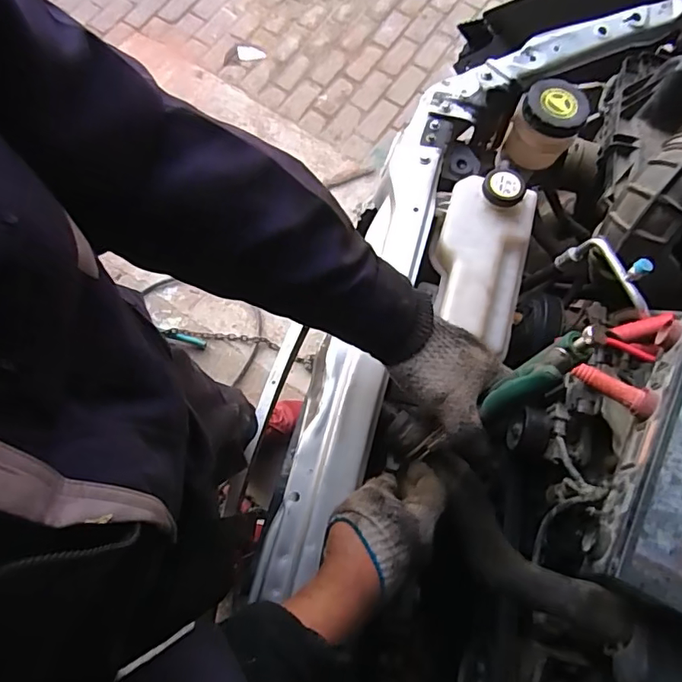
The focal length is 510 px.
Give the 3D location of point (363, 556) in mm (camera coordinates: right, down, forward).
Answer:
(18, 171, 409)

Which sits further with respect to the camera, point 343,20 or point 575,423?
point 343,20

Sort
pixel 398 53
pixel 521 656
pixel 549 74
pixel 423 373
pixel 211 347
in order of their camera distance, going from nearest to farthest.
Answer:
pixel 423 373, pixel 521 656, pixel 549 74, pixel 211 347, pixel 398 53

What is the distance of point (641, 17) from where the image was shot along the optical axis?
73.8 centimetres

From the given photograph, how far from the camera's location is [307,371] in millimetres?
1456

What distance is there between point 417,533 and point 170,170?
1.114 feet

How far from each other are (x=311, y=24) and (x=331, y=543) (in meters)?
2.227

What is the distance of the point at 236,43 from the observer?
206.1 cm

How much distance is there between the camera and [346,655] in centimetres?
37.8

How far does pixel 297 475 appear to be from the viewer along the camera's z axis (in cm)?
51.5

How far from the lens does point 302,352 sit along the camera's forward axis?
60.09 inches

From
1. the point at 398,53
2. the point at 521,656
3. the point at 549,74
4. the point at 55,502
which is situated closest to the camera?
the point at 55,502

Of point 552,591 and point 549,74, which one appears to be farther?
point 549,74

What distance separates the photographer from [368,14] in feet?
6.860

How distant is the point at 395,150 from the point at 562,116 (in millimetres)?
246

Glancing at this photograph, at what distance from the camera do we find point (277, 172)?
1.125 feet

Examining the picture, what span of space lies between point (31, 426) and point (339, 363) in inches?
13.58

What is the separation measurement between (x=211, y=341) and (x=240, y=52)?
1288 millimetres

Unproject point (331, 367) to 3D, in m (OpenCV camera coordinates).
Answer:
(-0.010, 0.028, 0.549)

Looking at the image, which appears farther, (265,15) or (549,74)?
(265,15)

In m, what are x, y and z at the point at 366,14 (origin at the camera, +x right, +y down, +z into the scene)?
(0.104, -1.330, 2.086)

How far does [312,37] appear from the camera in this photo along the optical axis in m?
2.112

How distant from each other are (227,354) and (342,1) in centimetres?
158.8
